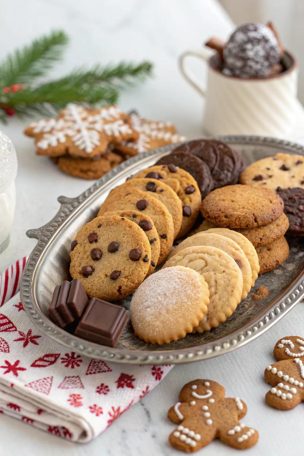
I want to know how far the white ceramic mug is from the camera. (in millimeters) Roughly is fine. Digits only. -> 700
Give the depth of the dark chocolate crinkle cookie located at [191, 169] relative to the camera. (in millimeters) Roughly is fine. Digits only. -> 590
Estimate the true distance between the gingerbread man cookie located at [208, 418] and the dark chocolate crinkle cookie located at [191, 169]. (in millimeters) Roughly is fine. Digits only. -> 211
Could you estimate how far the snowflake cookie located at [80, 131] is from the camera? (in millimeters) Roughly is fine. Digits only. -> 686
Please report the distance between the lens and the chocolate chip cookie located at [109, 257]. (in millimeters) Roughly is fine. Digits only. -> 512
Give the depth of the chocolate chunk located at [102, 323] relative to the camera. (in millimeters) Roughly is fine. Digits only. -> 468
Is the separation between the gingerbread man cookie located at [208, 418] and the camera under 1000 mm? Write 1 for yes and 0 for no. -> 1
Identify the one closer to the camera: the spot at pixel [158, 303] or the spot at pixel [181, 118]. -> spot at pixel [158, 303]
